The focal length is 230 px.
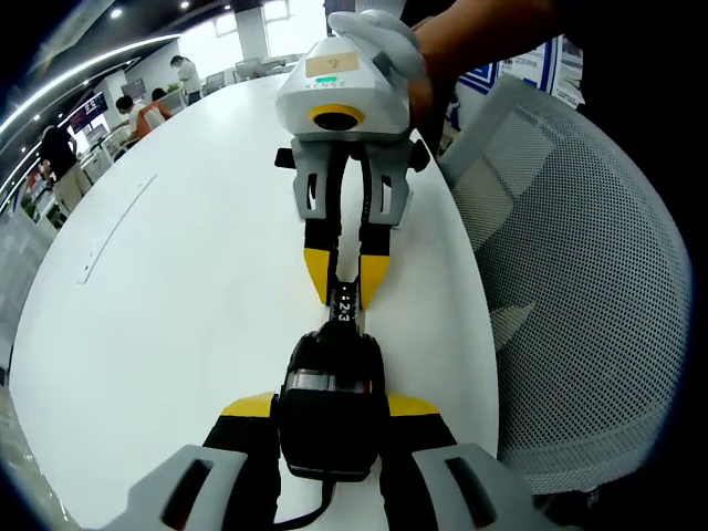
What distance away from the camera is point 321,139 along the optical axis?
0.493 ft

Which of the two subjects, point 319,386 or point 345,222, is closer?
point 319,386

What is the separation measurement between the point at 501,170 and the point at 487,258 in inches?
4.53

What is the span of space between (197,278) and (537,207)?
1.183 ft

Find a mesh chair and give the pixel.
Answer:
[575,278]

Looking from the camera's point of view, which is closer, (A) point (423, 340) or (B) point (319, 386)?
(B) point (319, 386)

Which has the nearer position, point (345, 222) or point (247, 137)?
point (345, 222)

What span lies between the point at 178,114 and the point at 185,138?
72.3 cm

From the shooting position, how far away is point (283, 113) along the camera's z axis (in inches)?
4.14

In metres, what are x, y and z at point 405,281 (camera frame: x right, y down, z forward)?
(0.058, 0.002, 0.207)

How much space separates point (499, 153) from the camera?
21.9cm

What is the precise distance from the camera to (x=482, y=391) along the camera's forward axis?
15.0cm

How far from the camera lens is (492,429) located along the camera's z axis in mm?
131

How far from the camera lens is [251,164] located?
13.26 inches

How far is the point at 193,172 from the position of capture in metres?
0.350

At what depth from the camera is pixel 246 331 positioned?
18.6 cm

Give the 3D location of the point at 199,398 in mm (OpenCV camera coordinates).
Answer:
(-118, 100, 152)

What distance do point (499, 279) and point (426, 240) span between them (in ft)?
0.303
